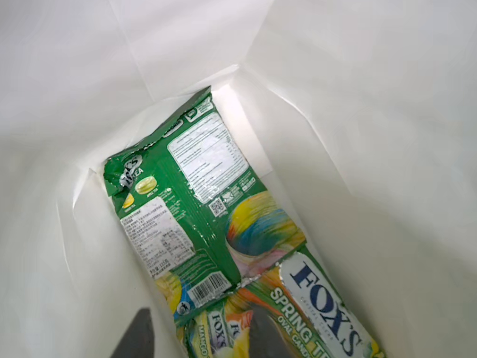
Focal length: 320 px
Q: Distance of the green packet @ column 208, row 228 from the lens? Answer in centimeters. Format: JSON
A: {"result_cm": 27.4}
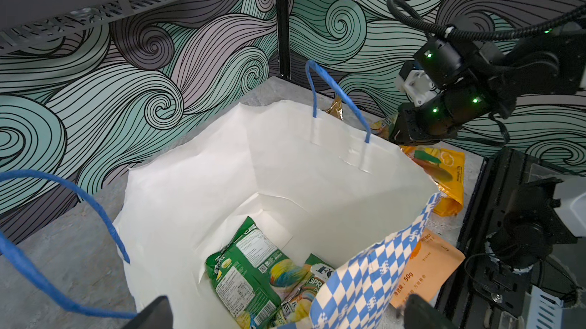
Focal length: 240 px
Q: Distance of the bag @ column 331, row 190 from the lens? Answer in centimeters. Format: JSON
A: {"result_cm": 37.0}
